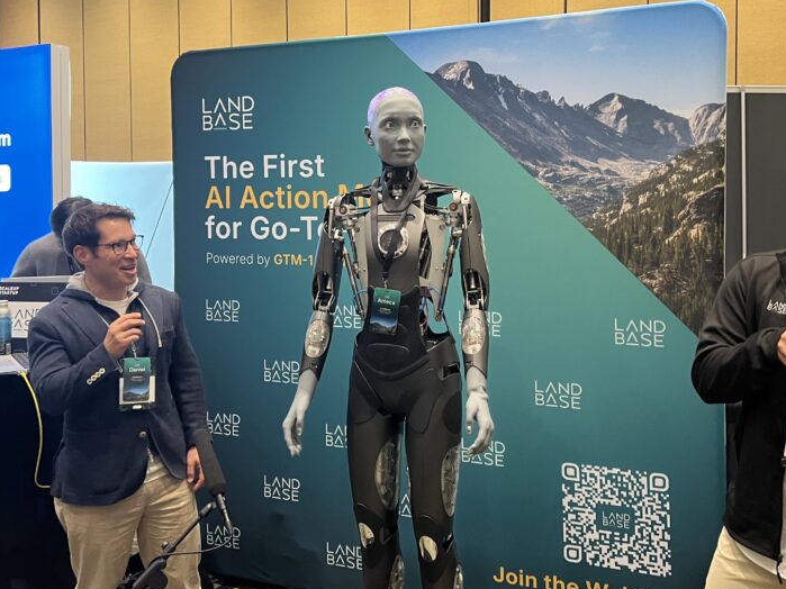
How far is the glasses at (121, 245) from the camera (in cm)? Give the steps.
Opposite edges: (97, 247), (137, 239)
Physical span: about 12.5 cm
Span in the image = sqrt((137 - 97)^2 + (247 - 239)^2) = 41 px
Focal length: about 860 px
Distance = focal length * physical span / span in the image = 860 * 12.5 / 41 = 262.2 cm
